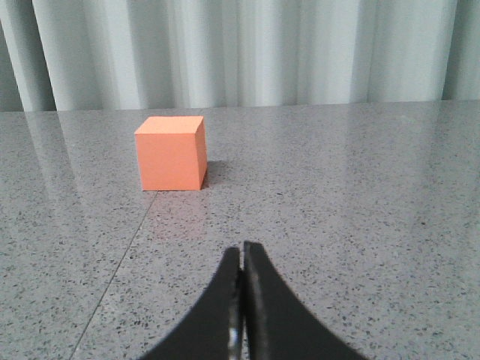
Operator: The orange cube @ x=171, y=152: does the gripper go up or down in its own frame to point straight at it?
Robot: down
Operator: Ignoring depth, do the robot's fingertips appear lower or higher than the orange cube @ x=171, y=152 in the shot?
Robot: lower
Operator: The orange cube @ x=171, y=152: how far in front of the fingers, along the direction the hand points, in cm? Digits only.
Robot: 25.0
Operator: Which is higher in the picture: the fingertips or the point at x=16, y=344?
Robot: the fingertips
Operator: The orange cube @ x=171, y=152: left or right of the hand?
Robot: left
